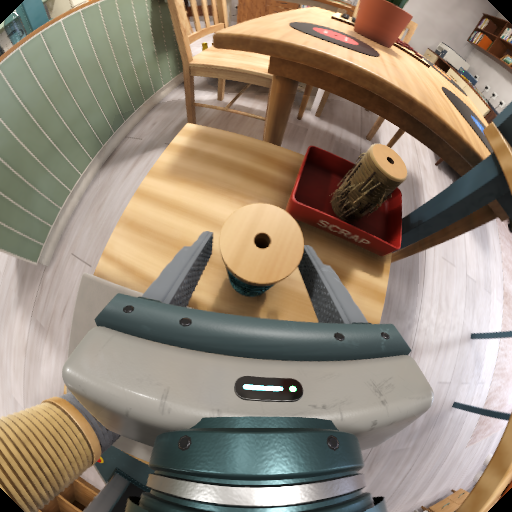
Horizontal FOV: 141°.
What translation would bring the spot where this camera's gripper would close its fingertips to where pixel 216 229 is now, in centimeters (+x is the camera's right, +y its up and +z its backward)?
(-5.6, 3.0, -7.7)

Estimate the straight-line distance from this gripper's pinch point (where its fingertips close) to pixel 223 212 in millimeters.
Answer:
112

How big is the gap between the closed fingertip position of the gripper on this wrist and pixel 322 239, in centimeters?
13.2

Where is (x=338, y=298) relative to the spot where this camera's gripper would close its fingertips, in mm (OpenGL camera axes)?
(50, -33, 89)

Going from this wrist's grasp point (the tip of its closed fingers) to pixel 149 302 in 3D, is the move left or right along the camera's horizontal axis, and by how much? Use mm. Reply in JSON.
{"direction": "left", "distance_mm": 43}

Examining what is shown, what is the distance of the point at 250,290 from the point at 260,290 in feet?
0.033

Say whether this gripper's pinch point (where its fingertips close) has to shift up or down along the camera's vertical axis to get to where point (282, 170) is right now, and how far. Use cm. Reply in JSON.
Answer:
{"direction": "up", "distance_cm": 13.5}

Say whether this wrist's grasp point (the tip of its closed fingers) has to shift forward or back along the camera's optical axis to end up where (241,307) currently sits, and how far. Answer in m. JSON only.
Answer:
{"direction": "forward", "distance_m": 0.052}

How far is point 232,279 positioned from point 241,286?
10mm

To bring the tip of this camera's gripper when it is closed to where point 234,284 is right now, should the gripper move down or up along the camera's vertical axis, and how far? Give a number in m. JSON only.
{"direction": "down", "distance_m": 0.036}

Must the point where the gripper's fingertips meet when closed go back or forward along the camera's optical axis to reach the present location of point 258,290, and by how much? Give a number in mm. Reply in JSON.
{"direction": "back", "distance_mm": 21}

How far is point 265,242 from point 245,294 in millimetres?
104

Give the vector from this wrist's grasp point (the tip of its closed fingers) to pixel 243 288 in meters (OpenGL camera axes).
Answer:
(-0.012, -0.037, 0.016)

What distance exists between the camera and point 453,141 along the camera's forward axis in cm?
17.1

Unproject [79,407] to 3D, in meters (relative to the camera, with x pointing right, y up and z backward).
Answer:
(-0.130, -0.112, -0.083)

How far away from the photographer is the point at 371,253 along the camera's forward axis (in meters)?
0.297

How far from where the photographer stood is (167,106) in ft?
3.545

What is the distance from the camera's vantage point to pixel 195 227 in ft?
0.930

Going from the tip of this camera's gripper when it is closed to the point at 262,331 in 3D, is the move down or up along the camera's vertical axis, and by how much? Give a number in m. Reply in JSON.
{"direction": "down", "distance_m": 0.034}

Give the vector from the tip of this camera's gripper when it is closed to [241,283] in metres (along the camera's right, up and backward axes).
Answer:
(-0.012, -0.029, 0.044)
